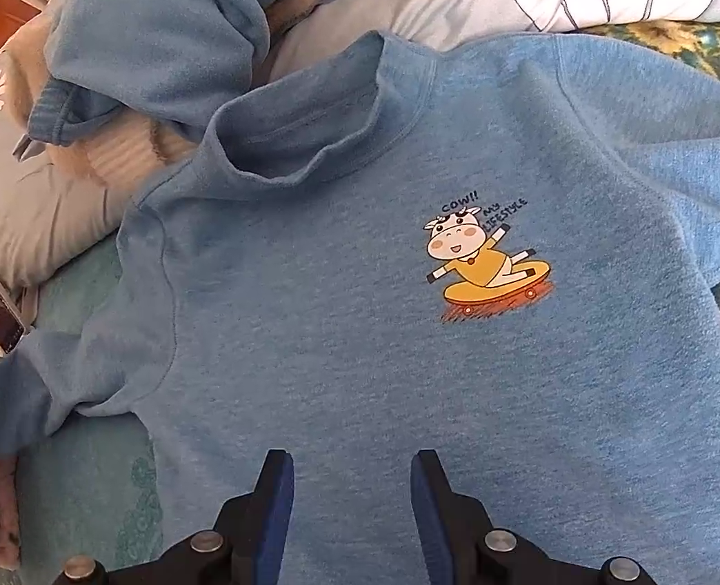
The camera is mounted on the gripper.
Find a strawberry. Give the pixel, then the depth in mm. This image doesn't seem to have a strawberry in it.
I'm wondering how far the spot at pixel (477, 198) is from the spot at pixel (380, 144). (in mm) 58 mm
Measure the sweater at pixel (420, 363) to the spot at pixel (478, 338), straight line. (in mm) 23 mm
